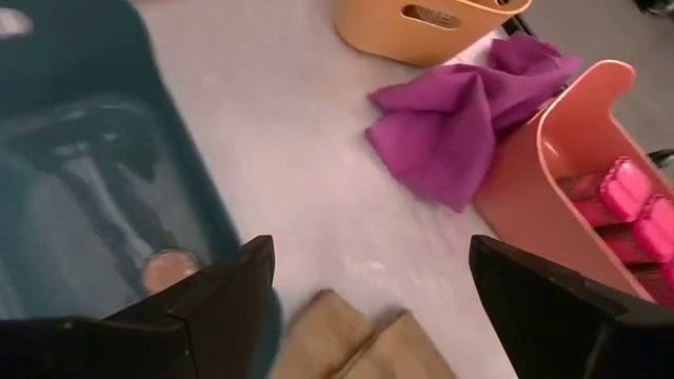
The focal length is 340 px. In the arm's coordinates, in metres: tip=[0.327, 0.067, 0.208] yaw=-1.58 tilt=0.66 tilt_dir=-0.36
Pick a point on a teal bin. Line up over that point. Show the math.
Teal bin: at (63, 190)
Going straight down, the gripper lands at: (293, 268)
Error right in the image ~ -0.190 m
Error up in the image ~ 0.059 m
Image right, in the arm's axes = (cos(yaw), sin(yaw)) = (cos(-1.58), sin(-1.58)) = (-0.009, -1.000)
Image up, in the arm's axes = (-sin(yaw), cos(yaw)) = (1.000, -0.009)
Move = error right * image right + error up * image up = -0.190 * (-0.009, -1.000) + 0.059 * (1.000, -0.009) = (0.061, 0.189) m
Target = tip + move = (0.327, 0.067) + (0.061, 0.189) = (0.388, 0.256) m
Distance to move = sqrt(0.061**2 + 0.189**2) = 0.199 m
Lined up to begin with (within 0.02 m)? 0.199 >= 0.02, so no
